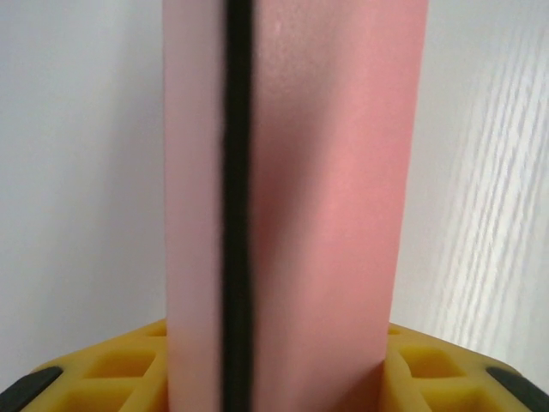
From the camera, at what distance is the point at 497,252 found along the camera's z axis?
0.598 feet

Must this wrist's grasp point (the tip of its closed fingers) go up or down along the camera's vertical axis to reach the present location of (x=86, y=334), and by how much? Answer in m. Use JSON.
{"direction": "down", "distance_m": 0.052}

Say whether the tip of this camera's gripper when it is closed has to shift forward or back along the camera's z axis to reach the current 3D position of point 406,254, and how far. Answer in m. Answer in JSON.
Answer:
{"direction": "forward", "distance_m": 0.097}

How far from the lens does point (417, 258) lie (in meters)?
0.189

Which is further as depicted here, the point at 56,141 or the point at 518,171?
the point at 56,141

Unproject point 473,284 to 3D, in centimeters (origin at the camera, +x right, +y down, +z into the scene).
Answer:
(11.1, 4.3, 18.4)

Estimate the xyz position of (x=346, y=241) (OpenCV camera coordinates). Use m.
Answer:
(0.014, 0.006, 0.061)

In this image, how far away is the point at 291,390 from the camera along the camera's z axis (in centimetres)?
6.0

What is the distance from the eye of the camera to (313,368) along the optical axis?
6.1 centimetres

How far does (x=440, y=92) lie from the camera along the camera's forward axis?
18.6cm

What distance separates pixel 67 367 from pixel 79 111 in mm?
211

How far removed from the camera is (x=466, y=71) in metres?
0.184

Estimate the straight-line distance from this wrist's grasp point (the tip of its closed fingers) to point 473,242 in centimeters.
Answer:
14.3

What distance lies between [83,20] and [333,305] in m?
0.260

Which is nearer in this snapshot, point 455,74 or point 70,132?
point 455,74

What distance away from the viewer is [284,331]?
6.0cm

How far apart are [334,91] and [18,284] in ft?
0.888

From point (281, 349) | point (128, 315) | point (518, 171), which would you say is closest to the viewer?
point (281, 349)

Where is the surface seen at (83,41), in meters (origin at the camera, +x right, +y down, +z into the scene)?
(-0.128, -0.112, 0.227)

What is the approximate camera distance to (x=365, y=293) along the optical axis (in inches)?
2.49

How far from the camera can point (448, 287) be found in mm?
186

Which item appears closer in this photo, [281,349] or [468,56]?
[281,349]

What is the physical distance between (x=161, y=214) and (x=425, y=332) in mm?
174

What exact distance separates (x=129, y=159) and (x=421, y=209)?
0.606 feet

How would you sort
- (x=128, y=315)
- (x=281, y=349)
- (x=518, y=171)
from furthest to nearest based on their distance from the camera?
(x=128, y=315) > (x=518, y=171) > (x=281, y=349)

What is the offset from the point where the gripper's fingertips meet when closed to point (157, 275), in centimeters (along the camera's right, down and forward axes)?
(-7.6, 1.0, 12.5)

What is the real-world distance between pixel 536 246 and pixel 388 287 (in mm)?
166
